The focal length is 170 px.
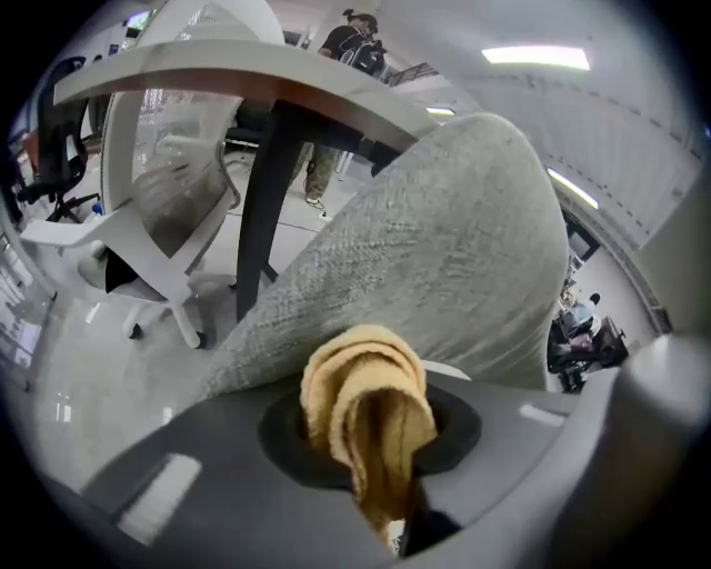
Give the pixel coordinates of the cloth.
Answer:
(368,405)

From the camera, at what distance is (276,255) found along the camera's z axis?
0.963 m

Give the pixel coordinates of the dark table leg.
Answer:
(261,210)

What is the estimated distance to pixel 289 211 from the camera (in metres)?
1.311

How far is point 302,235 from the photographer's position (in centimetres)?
118.6

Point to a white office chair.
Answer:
(166, 210)

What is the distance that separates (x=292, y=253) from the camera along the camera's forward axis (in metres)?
1.029
